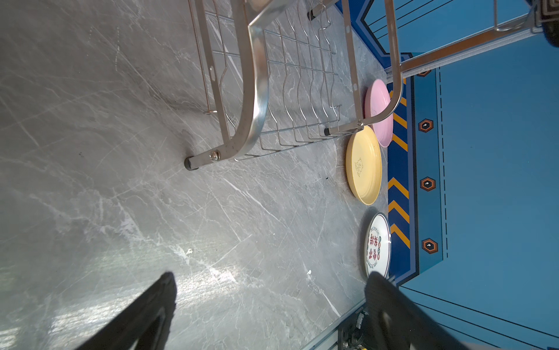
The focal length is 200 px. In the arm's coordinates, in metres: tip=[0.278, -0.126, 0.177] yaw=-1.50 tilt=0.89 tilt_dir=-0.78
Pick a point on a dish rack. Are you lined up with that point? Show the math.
Dish rack: at (288, 113)
Going straight down, the gripper lands at: (167, 231)
Gap right in the picture ≈ 0.192 m
Gap up in the picture ≈ 0.168 m
Picture right, in the arm's axes = (cos(yaw), sin(yaw)) = (cos(-1.50), sin(-1.50)) = (0.071, -0.997)
Picture up, in the arm's axes = (-sin(yaw), cos(yaw)) = (0.997, 0.071)
Move = gap right * picture right + gap up * picture up = 0.192 * (0.071, -0.997) + 0.168 * (0.997, 0.071) = (0.181, -0.179) m
Goal = tip + move = (0.278, -0.126) + (0.181, -0.179) = (0.459, -0.305) m
Distance to move = sqrt(0.181^2 + (-0.179)^2) = 0.255 m
Lined up (within 0.02 m)? 0.255 >= 0.02, so no
